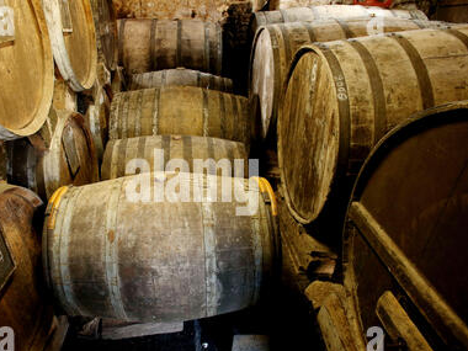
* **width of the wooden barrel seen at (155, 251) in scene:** 61 cm
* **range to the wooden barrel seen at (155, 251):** 132 cm
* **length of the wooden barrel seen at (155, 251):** 93 cm
